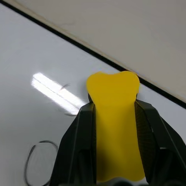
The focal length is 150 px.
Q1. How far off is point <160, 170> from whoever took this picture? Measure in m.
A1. The camera is 0.064 meters from point <160, 170>.

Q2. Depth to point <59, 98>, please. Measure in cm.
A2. Maybe 12.4 centimeters.

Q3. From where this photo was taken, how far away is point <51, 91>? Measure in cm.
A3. Close to 12.5 centimeters.

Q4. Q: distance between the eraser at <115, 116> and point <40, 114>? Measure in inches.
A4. Around 2.4 inches, point to point.

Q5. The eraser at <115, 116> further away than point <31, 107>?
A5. no

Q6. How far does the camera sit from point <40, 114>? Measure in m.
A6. Looks like 0.120 meters.

